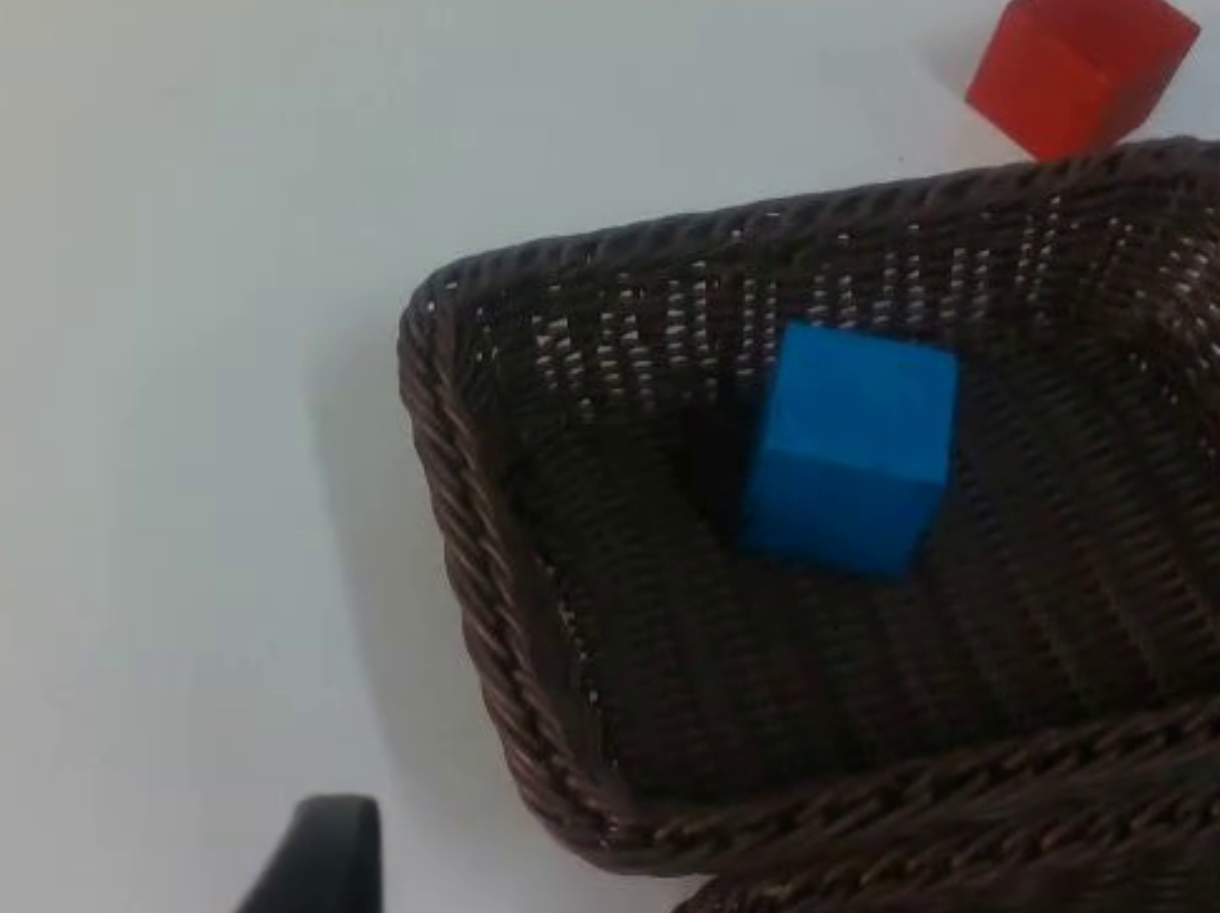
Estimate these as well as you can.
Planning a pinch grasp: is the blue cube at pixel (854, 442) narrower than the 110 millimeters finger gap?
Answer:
yes
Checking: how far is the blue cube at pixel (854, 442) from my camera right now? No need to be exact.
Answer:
426 millimeters
